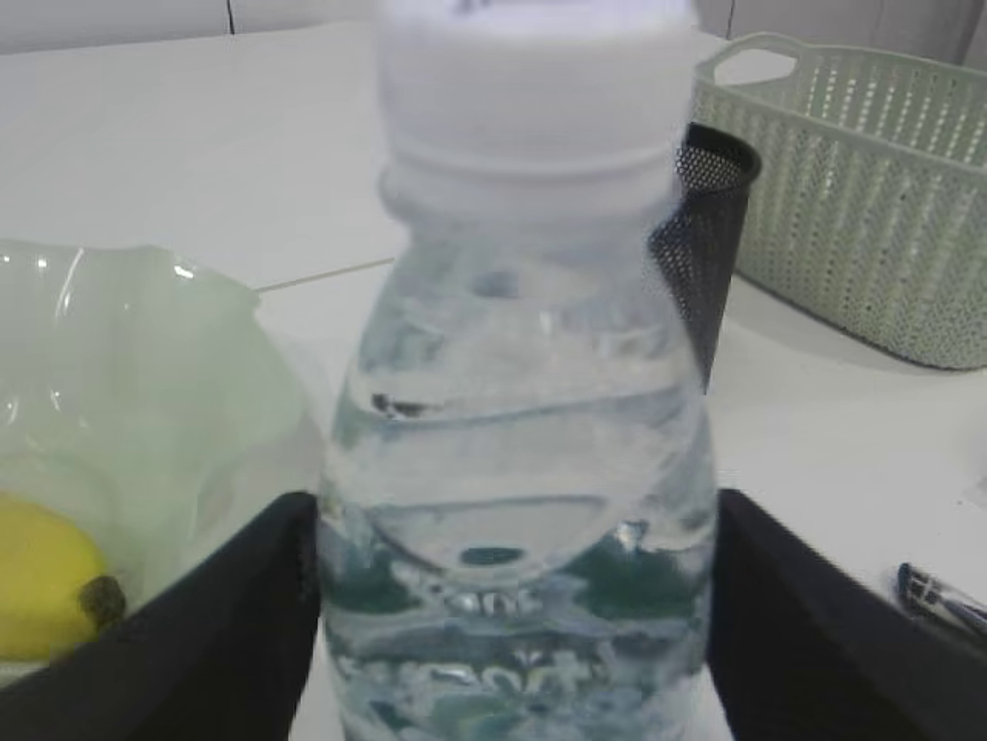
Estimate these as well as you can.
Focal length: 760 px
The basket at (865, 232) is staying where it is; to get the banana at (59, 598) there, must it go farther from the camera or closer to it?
farther

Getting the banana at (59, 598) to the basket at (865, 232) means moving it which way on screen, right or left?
right

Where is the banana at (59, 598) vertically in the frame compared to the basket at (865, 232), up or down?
down

